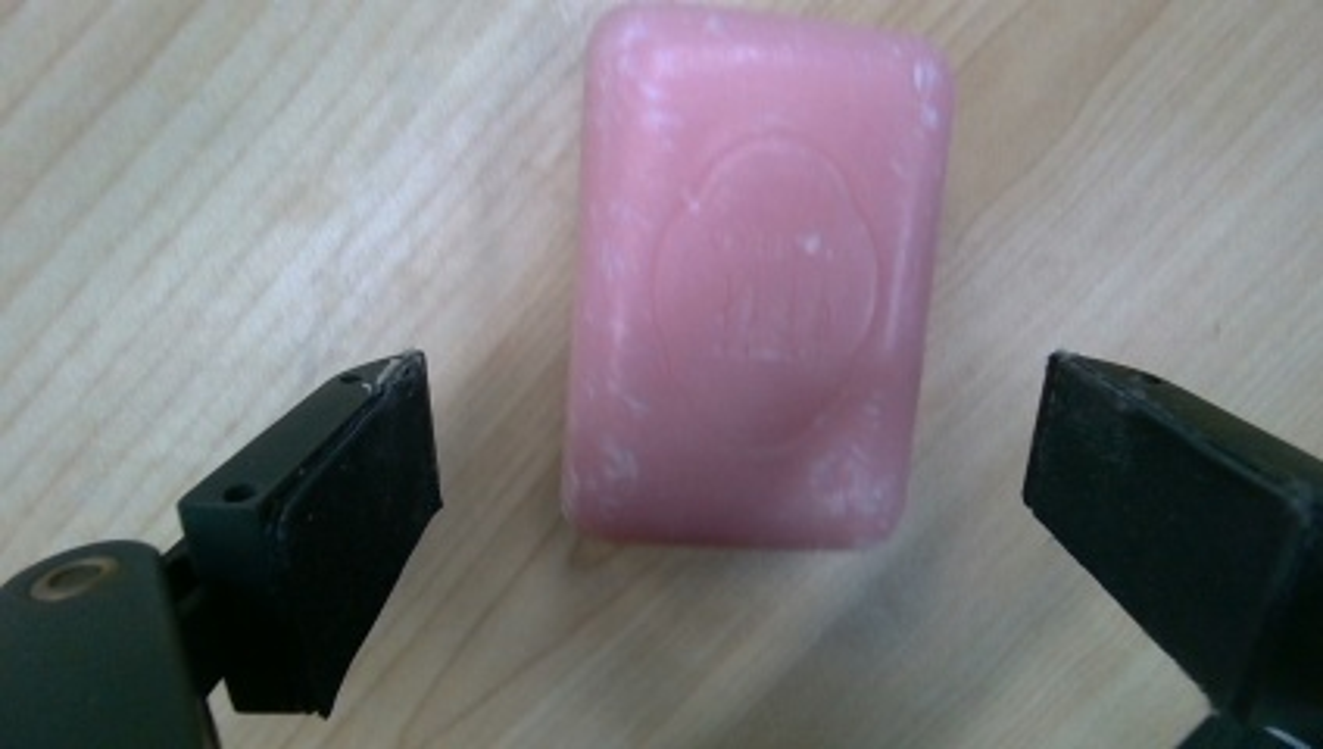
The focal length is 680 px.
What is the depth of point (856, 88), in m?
0.090
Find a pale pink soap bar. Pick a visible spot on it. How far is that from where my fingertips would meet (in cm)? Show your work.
Where the fingertips would meet: at (719, 419), depth ≈ 11.4 cm
Pale pink soap bar: at (769, 123), depth ≈ 9.0 cm
Ahead = object depth - fingertip depth = 9.0 - 11.4 = -2.4 cm
Right of the fingertips ≈ 0.5 cm
Down from the fingertips ≈ -4.1 cm
Total distance = √(ahead² + right² + down²) = √((-2.4)² + 0.5² + (-4.1)²) = 4.8 cm
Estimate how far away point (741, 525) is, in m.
0.099
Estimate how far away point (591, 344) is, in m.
0.094
